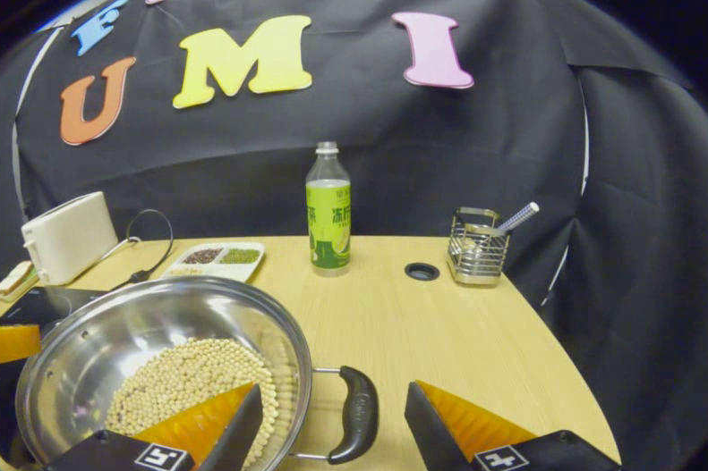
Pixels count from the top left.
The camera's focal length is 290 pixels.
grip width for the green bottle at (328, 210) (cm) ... 6.2
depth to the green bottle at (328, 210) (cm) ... 38.2
